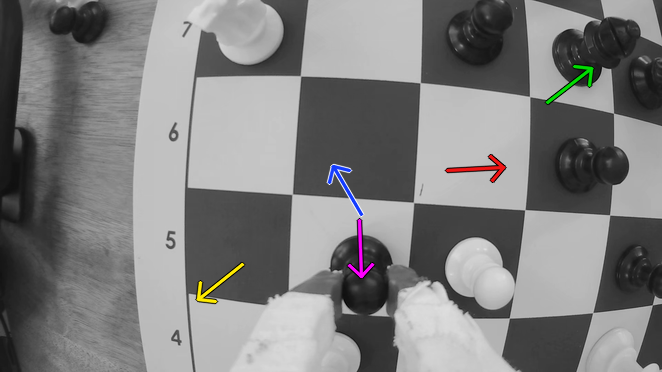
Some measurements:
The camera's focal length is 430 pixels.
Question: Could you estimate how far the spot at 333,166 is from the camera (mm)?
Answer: Somewhere near 129mm.

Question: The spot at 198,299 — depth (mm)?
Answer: Looks like 134mm.

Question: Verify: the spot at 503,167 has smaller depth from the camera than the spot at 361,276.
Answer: no

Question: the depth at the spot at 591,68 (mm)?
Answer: It's about 112mm away.

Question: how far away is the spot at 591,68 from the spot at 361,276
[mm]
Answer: Roughly 99mm.

